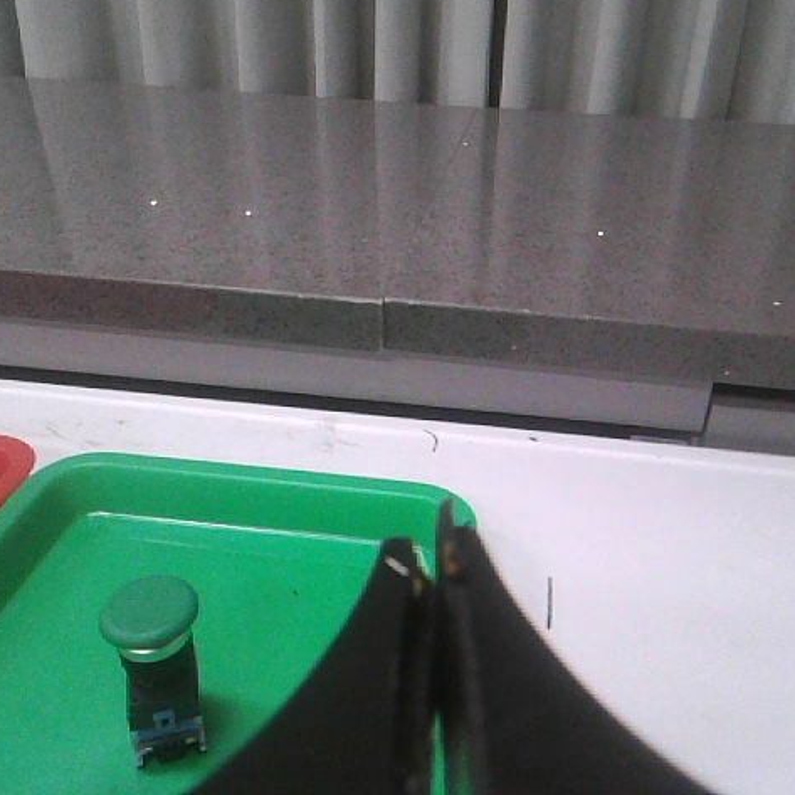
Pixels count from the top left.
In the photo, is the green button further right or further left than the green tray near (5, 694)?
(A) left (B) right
(B)
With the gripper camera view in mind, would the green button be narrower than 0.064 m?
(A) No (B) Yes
(B)
